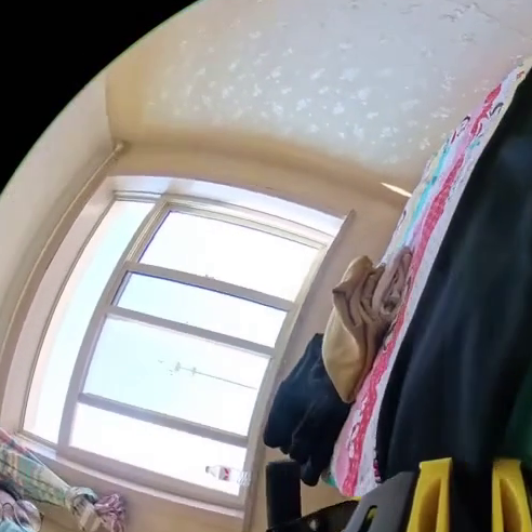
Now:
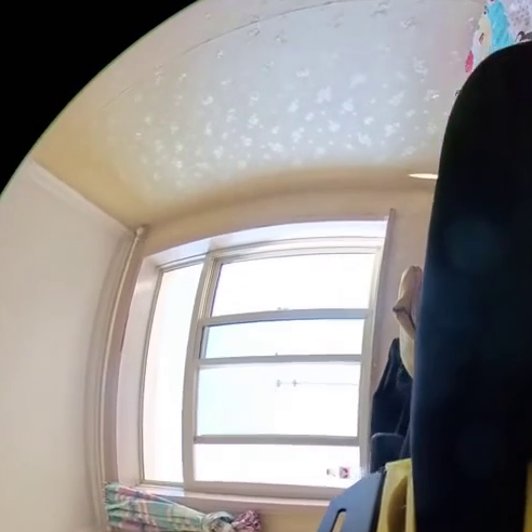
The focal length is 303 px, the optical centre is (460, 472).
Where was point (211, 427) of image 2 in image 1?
[99, 387]
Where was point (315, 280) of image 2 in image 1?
[253, 257]
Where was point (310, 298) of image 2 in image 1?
[241, 275]
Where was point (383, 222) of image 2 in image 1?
[340, 220]
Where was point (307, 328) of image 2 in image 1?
[228, 304]
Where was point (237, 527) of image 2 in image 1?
[100, 510]
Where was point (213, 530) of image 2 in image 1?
[75, 508]
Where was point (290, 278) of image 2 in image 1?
[229, 247]
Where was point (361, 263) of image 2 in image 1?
[302, 255]
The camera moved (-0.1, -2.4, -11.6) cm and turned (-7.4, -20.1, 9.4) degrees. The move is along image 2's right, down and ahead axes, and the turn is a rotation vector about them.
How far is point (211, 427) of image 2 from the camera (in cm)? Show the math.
Same point in image 1: (99, 387)
Lens distortion: too large to triangulate
Estimated depth ≈ 159.5 cm
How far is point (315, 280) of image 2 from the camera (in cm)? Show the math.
Same point in image 1: (253, 257)
Lens distortion: too large to triangulate
Estimated depth ≈ 159.0 cm
